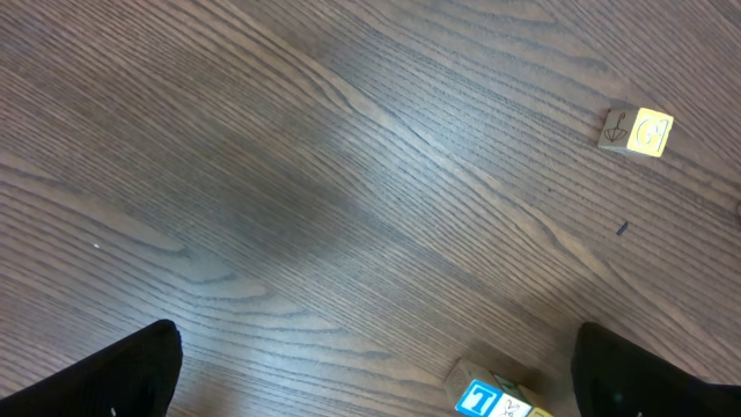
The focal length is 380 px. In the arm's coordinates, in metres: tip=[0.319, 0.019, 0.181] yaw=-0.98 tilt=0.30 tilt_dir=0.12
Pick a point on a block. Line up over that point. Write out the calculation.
Block: pixel (633, 134)
Going straight down, the gripper lands at: (335, 206)
Offset right in the picture ≈ 0.215 m
Offset up in the picture ≈ 0.055 m
Picture right, in the arm's axes = (cos(yaw), sin(yaw)) = (cos(-0.98), sin(-0.98)) = (0.557, -0.830)
Picture up, in the arm's axes = (-sin(yaw), cos(yaw)) = (0.830, 0.557)
Move = offset right × picture right + offset up × picture up = 0.215 × (0.557, -0.830) + 0.055 × (0.830, 0.557) = (0.165, -0.148) m
Goal = tip + move = (0.319, 0.019) + (0.165, -0.148) = (0.484, -0.129) m
Distance to move = √(0.165² + (-0.148)²) = 0.222 m
Lined up to begin with (within 0.02 m)? 0.222 ≥ 0.02, so no
